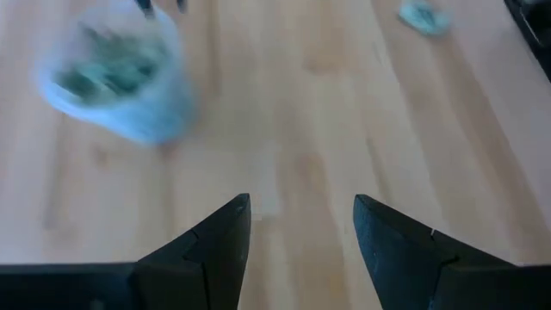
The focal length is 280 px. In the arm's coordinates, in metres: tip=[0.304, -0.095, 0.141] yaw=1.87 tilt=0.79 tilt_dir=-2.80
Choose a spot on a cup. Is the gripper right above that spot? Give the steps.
Cup: pixel (120, 77)
Spot straight below the gripper: (297, 250)
Gap right in the image ~ -0.130 m
Gap up in the image ~ 0.113 m
Image right, in the arm's axes = (cos(yaw), sin(yaw)) = (cos(1.87), sin(1.87)) = (-0.295, 0.956)
Image up, in the arm's axes = (-sin(yaw), cos(yaw)) = (-0.956, -0.295)
Move = gap right * image right + gap up * image up = -0.130 * (-0.295, 0.956) + 0.113 * (-0.956, -0.295) = (-0.070, -0.158) m
New position = tip + move = (0.304, -0.095) + (-0.070, -0.158) = (0.234, -0.253) m
Length of the move = sqrt((-0.070)**2 + (-0.158)**2) = 0.173 m
Lined up (within 0.02 m)? 0.173 >= 0.02, so no
